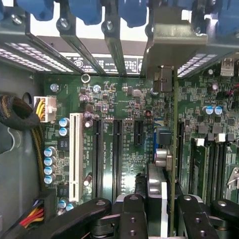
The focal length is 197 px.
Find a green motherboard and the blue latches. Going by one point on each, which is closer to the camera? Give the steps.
Green motherboard: pixel (121, 99), depth ≈ 20.0 cm
Blue latches: pixel (131, 9), depth ≈ 7.9 cm
Depths: 7.9 < 20.0
Closer: blue latches
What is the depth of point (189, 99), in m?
0.20
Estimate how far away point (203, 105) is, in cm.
20.5
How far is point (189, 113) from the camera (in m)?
0.20
